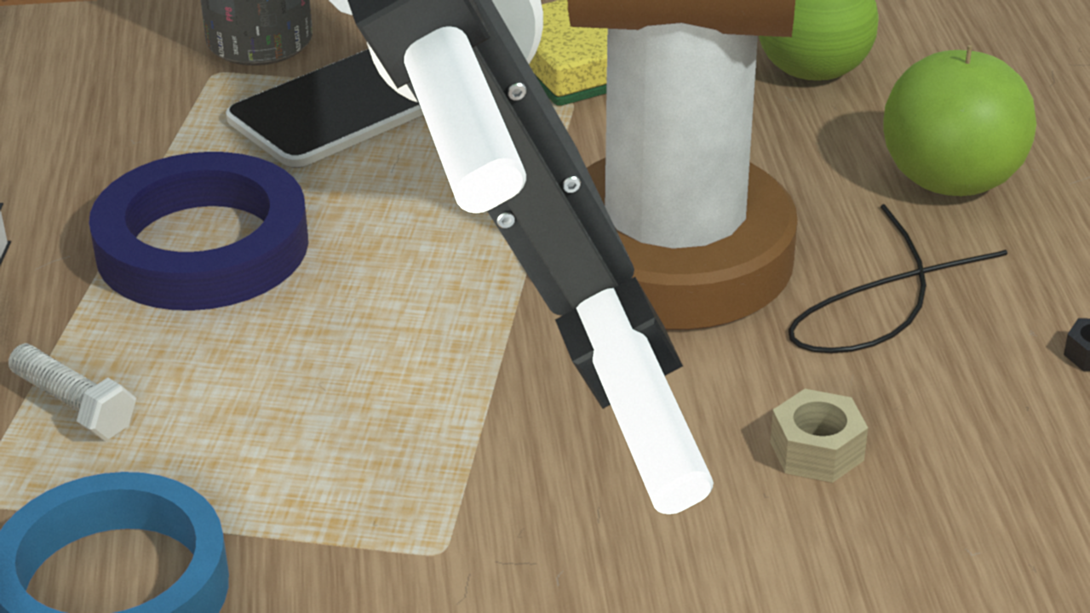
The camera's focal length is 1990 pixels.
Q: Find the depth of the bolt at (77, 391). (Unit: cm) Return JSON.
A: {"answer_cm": 94.0}
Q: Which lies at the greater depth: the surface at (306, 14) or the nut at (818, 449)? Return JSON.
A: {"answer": "surface at (306, 14)"}
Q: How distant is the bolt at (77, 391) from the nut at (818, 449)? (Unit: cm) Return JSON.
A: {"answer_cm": 34.8}
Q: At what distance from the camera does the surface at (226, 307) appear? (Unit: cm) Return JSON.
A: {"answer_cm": 102.0}
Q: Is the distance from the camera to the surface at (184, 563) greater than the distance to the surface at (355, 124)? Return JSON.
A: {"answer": false}
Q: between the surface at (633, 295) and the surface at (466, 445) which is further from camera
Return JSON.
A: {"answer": "surface at (466, 445)"}
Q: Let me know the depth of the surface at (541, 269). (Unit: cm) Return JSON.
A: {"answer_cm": 53.9}
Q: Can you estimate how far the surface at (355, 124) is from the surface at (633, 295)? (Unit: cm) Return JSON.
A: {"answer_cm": 63.2}
